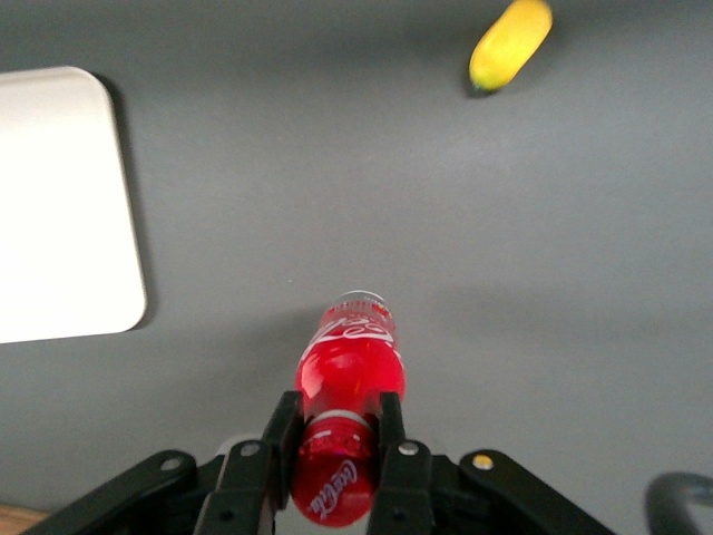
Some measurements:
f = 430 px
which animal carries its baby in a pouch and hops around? a kangaroo
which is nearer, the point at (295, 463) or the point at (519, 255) the point at (295, 463)
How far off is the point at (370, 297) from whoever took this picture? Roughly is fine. about 27 cm
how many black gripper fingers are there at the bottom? two
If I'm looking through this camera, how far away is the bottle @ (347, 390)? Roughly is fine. about 15 cm
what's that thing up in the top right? a yellow, fruit-like object
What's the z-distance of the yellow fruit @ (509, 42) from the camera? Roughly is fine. about 37 cm
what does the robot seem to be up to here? it's gripping a red coca-cola bottle, probably to pick it up or put it down.
